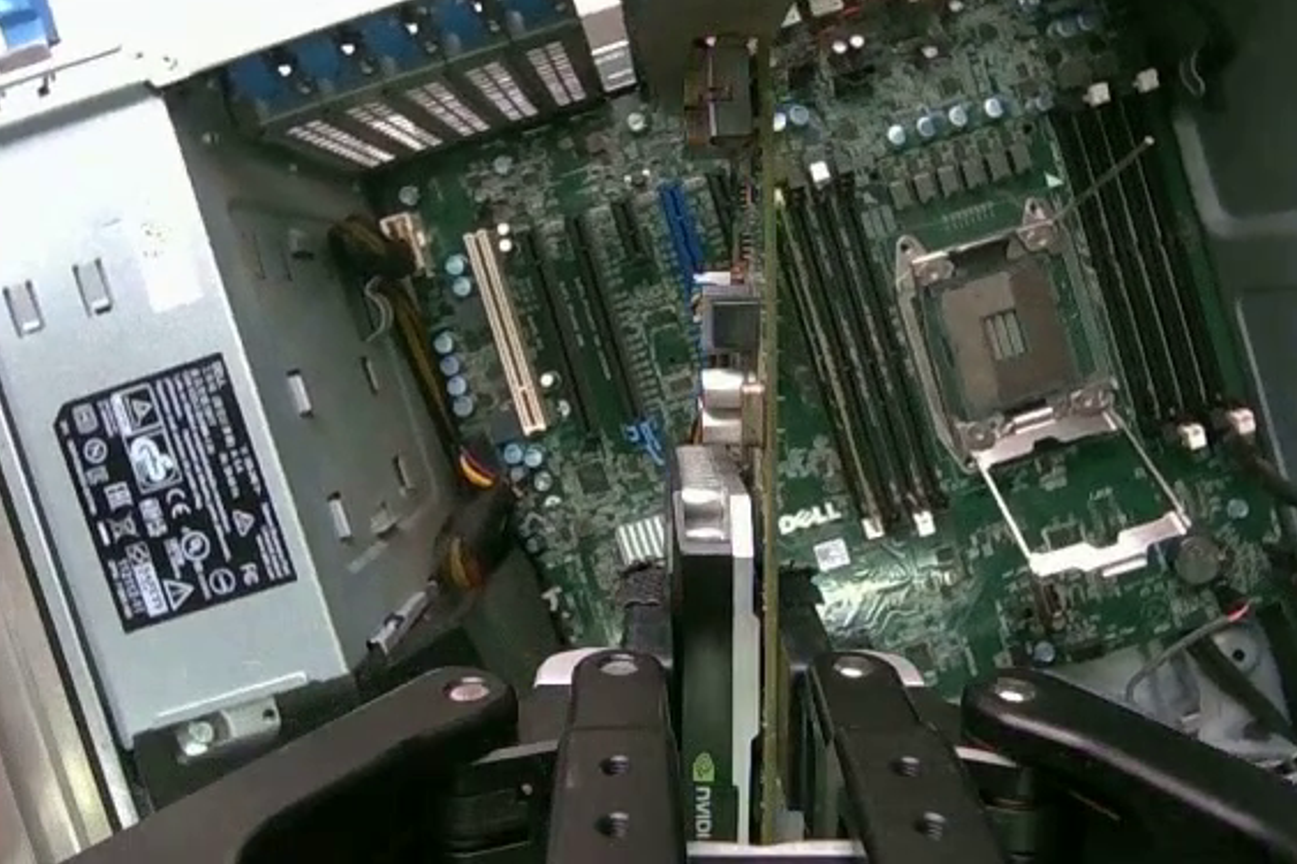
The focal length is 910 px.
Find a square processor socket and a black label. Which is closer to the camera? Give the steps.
Square processor socket: at (996, 305), depth ≈ 37.6 cm
Black label: at (155, 448), depth ≈ 24.1 cm
Comparison: 24.1 < 37.6
Closer to the camera: black label
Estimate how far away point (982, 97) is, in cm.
37.5
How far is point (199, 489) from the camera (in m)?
0.24
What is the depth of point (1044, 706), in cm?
9.7
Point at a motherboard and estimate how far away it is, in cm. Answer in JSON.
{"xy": [991, 259], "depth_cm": 37.7}
